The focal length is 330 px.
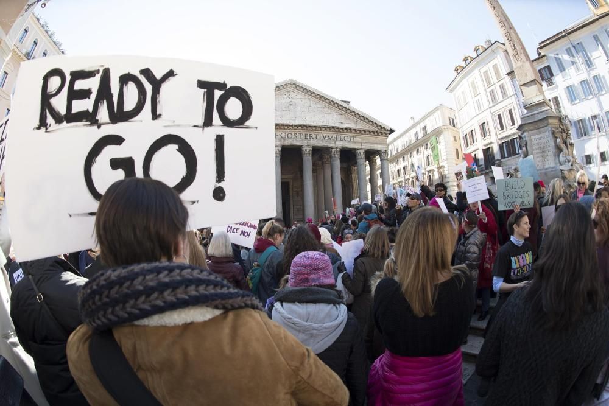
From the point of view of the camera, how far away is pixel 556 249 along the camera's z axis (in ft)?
5.66

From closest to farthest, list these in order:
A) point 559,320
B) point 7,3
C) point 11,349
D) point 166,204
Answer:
point 166,204, point 559,320, point 11,349, point 7,3

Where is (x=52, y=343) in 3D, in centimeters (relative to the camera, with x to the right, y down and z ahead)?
(-132, 73, 172)

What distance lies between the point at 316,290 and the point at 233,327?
3.71 feet

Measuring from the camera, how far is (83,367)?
928mm

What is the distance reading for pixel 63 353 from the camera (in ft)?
5.59

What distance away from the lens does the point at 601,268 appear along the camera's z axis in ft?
8.27

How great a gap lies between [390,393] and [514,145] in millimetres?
37862

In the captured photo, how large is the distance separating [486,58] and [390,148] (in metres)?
34.3

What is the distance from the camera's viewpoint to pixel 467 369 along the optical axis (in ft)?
11.5

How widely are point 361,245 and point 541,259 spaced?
222 cm

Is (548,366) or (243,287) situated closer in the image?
(548,366)

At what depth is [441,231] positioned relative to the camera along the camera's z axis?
6.25 feet

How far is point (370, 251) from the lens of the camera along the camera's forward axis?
3.18m

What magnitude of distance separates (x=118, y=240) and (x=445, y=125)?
174 feet

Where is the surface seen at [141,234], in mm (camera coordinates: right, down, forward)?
(-470, 91, 945)

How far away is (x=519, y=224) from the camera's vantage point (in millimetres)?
3324

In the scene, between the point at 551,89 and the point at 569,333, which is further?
the point at 551,89

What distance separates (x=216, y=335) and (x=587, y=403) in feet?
7.95

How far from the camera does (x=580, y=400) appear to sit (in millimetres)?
1698

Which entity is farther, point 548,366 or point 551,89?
point 551,89

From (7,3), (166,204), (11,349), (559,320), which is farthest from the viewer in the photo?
(7,3)

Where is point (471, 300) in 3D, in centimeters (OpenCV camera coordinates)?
(101, 59, 197)
